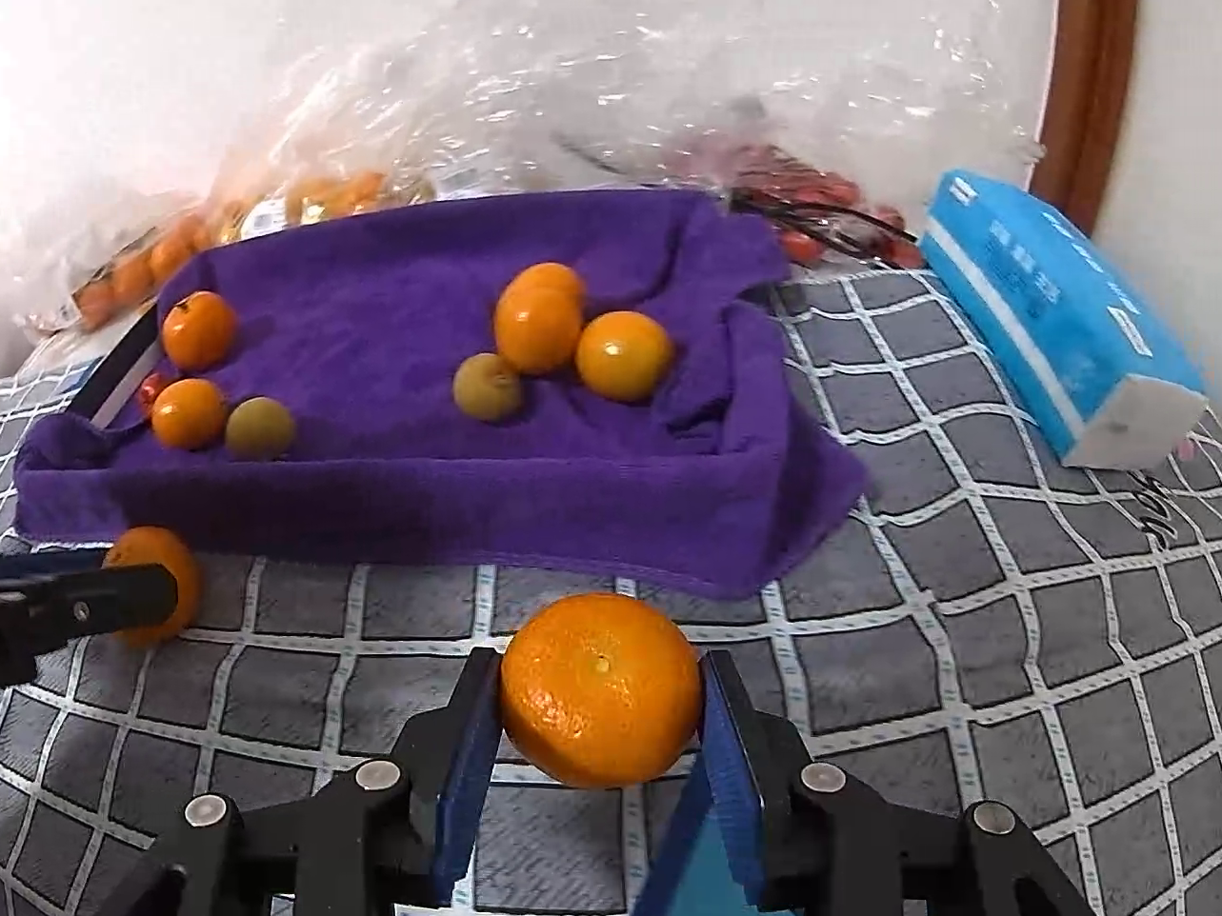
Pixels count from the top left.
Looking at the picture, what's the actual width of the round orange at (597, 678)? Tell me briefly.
Maybe 37 mm.
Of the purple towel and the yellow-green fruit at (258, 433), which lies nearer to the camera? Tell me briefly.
The purple towel is closer to the camera.
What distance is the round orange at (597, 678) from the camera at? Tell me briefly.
Estimated at 102 mm.
